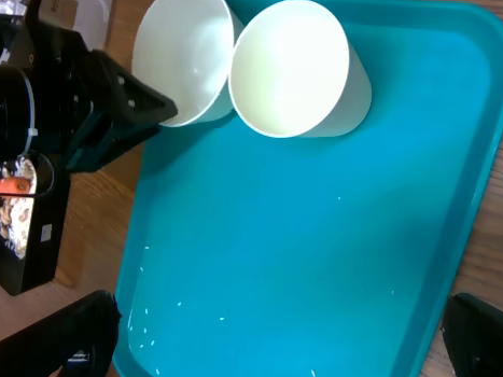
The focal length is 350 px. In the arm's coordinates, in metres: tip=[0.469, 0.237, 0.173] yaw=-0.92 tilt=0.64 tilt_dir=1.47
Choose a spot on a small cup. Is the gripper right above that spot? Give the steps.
Small cup: at (298, 81)
Where the gripper would land: (398, 231)
Gap right in the picture ≈ -0.039 m
Gap up in the picture ≈ 0.090 m
Picture right, in the arm's axes = (cos(yaw), sin(yaw)) = (cos(-0.92), sin(-0.92)) = (0.606, -0.796)
Picture up, in the arm's axes = (-sin(yaw), cos(yaw)) = (0.796, 0.606)
Move = gap right * picture right + gap up * picture up = -0.039 * (0.606, -0.796) + 0.090 * (0.796, 0.606) = (0.048, 0.086) m
New position = tip + move = (0.469, 0.237) + (0.048, 0.086) = (0.517, 0.323) m
Distance to move = sqrt(0.048^2 + 0.086^2) = 0.098 m
Lined up (within 0.02 m)? 0.098 >= 0.02, so no
